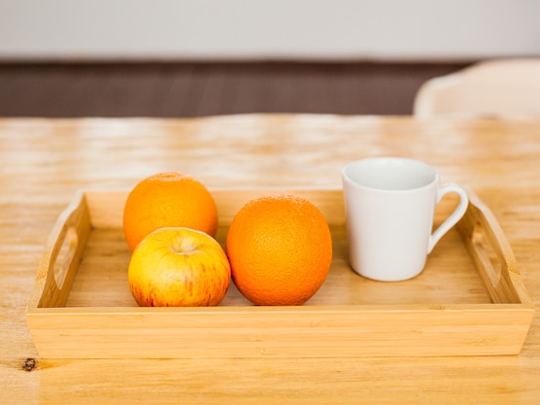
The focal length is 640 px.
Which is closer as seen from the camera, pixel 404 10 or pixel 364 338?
pixel 364 338

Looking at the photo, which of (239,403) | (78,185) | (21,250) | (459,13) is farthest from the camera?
(459,13)

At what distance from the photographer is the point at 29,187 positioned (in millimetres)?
977

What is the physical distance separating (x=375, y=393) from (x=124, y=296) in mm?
290

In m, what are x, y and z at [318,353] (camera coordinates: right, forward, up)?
(0.04, 0.59, -0.14)

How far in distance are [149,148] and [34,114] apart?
2.37 metres

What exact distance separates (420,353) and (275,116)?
0.73m

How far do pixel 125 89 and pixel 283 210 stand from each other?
3.13m

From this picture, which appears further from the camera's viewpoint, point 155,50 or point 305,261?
point 155,50

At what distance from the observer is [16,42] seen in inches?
148

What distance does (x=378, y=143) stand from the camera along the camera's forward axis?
44.3 inches

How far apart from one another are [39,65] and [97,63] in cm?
35

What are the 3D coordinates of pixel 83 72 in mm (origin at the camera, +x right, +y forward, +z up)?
(-1114, 3805, 775)

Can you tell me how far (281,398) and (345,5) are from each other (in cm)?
337

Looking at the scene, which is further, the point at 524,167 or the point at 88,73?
the point at 88,73

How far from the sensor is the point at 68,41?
3776 millimetres

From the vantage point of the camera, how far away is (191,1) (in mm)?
3644

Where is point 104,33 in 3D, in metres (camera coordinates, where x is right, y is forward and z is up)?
(-0.97, 3.75, 0.99)

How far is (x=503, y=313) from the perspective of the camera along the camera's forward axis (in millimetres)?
575

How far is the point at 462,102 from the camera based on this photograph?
1.38 metres

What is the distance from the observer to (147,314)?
22.4 inches

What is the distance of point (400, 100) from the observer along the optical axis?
3.37 metres

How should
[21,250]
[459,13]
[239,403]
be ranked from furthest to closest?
1. [459,13]
2. [21,250]
3. [239,403]
